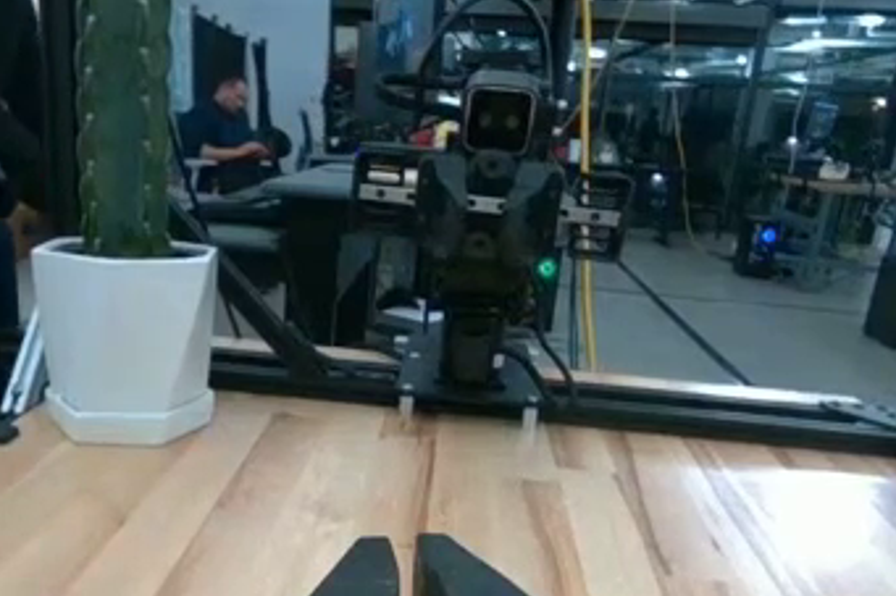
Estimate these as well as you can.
the white pot broader than 90 mm
Options: No | Yes
-> Yes
distance from camera to the white pot?
Options: 600 mm | 1087 mm
-> 600 mm
